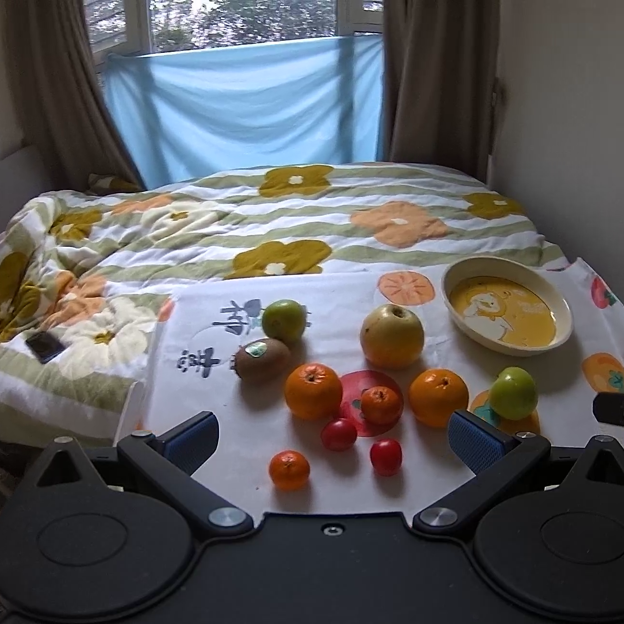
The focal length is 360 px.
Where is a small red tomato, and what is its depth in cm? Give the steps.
Position in the image: (386, 453)
Edge pixels: (370, 457), (402, 457)
Size in pixels = 402 − 370 = 32 px
True size ≈ 2.8 cm
Depth = focal length × true size / size in pixels = 360 × 2.8 / 32 = 31.5 cm
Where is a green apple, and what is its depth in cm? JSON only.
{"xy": [513, 397], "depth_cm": 31.8}
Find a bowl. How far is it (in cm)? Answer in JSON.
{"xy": [479, 265], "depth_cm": 50.1}
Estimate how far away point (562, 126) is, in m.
0.89
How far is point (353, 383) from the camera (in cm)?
38.1
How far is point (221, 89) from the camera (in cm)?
125.9
